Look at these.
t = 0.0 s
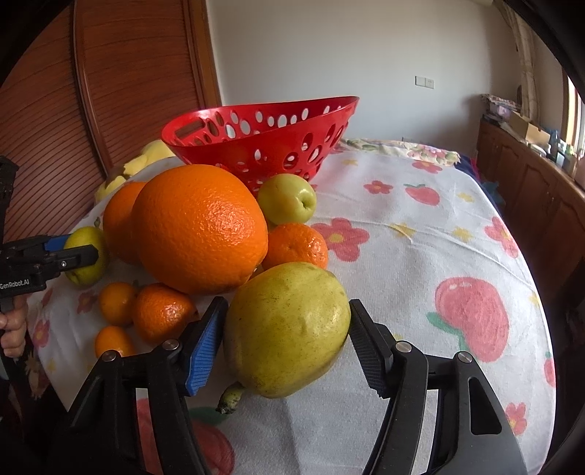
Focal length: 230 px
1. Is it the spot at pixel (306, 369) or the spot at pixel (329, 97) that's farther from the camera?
the spot at pixel (329, 97)
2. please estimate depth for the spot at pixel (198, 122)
It's roughly 0.308 meters from the lens.
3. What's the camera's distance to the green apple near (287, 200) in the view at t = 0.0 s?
It's roughly 0.183 meters from the lens.
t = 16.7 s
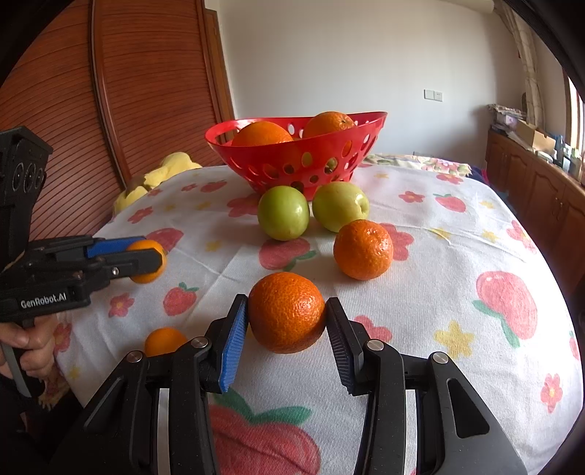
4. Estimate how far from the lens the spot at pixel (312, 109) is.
About 1.822 meters.
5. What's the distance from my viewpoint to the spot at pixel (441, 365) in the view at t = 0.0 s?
The camera is 0.061 meters from the spot at pixel (441, 365) in the view at t = 0.0 s.
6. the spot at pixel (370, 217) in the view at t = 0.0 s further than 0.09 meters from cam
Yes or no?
yes
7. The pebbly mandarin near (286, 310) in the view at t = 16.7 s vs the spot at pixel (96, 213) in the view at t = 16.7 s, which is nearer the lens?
The pebbly mandarin near (286, 310) in the view at t = 16.7 s, I think.
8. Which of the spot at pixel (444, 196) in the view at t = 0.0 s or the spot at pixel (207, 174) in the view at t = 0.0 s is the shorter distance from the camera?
It looks like the spot at pixel (207, 174) in the view at t = 0.0 s is nearer.
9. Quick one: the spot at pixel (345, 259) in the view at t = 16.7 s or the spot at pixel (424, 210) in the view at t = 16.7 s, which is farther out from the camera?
The spot at pixel (424, 210) in the view at t = 16.7 s, by depth.
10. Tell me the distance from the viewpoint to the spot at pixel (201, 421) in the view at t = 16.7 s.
Its depth is about 0.043 meters.
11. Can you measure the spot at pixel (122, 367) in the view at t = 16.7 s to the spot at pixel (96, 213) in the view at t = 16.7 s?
They're about 0.904 meters apart.
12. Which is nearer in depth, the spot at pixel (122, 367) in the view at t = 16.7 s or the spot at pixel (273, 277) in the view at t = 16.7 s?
The spot at pixel (122, 367) in the view at t = 16.7 s is the nearer one.
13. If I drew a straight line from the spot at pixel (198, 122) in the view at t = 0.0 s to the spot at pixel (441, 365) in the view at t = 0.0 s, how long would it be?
It's about 0.399 meters.
